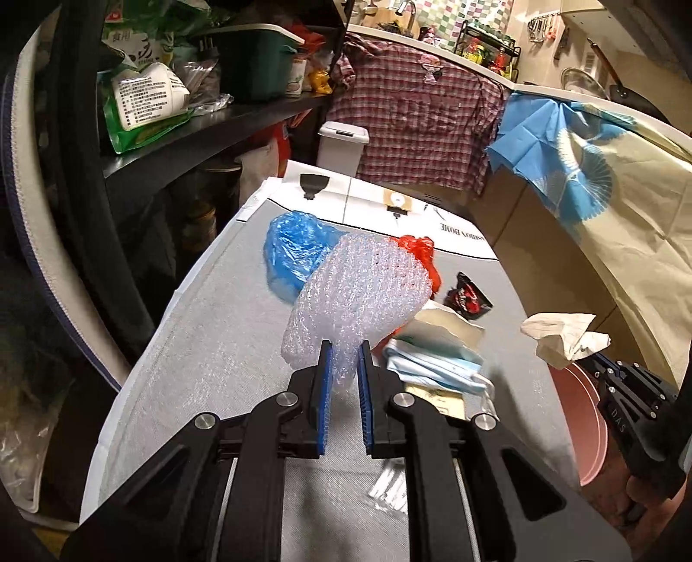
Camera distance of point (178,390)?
17.1 cm
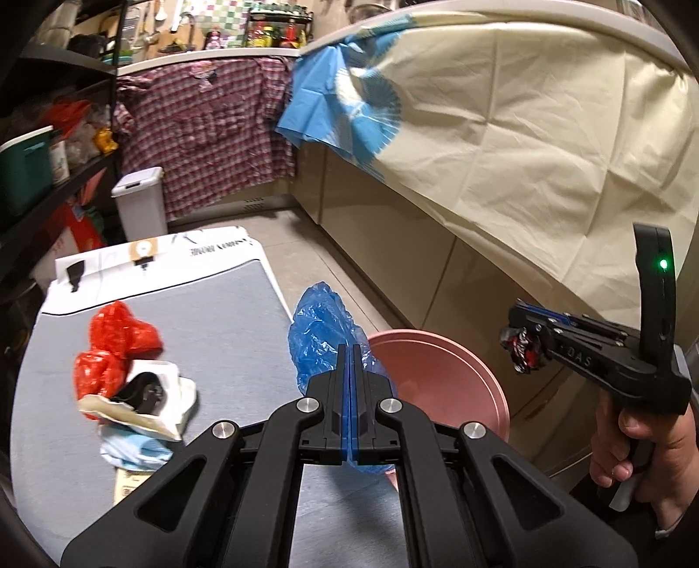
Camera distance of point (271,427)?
6.6 cm
